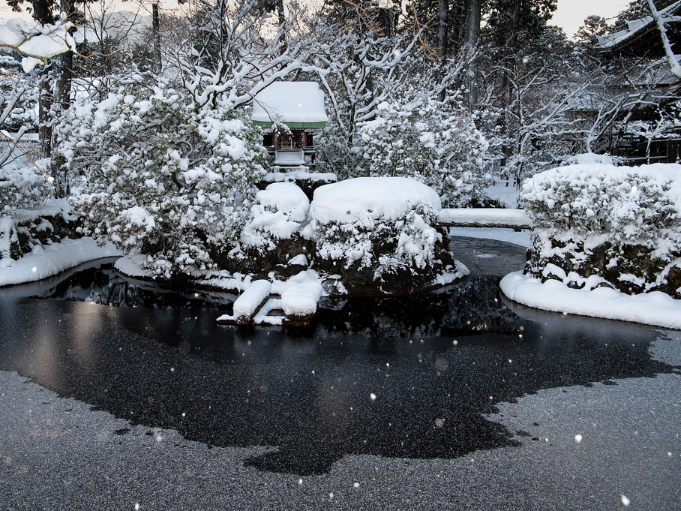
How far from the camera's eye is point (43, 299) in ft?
31.9

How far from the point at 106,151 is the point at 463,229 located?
1339 cm

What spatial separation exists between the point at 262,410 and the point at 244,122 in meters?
8.56

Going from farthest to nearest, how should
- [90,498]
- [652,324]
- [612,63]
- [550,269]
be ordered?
[612,63] > [550,269] > [652,324] > [90,498]

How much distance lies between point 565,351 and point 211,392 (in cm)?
490

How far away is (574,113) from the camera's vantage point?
78.5 feet

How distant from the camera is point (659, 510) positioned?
3.44 m

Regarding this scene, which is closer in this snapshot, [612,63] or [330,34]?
[330,34]

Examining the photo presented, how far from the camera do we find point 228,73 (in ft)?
61.0

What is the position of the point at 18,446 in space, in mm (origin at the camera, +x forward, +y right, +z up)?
(4318, -2925, -1731)

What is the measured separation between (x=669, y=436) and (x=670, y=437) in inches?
1.2

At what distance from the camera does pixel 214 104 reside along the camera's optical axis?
11400 millimetres

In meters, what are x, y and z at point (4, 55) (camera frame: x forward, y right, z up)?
(22.29, -15.72, 9.35)

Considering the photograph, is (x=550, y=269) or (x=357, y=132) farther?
(x=357, y=132)

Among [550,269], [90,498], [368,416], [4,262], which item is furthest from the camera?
[4,262]

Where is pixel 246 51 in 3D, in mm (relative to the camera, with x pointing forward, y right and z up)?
(17465, -3486, 7569)

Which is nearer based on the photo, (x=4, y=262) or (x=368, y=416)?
(x=368, y=416)

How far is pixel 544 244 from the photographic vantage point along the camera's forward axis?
9480mm

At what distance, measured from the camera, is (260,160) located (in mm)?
11025

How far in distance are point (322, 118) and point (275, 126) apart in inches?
94.2

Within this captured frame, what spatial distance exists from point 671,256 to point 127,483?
29.4ft

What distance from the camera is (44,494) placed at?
3.65 meters

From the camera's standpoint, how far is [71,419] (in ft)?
15.8
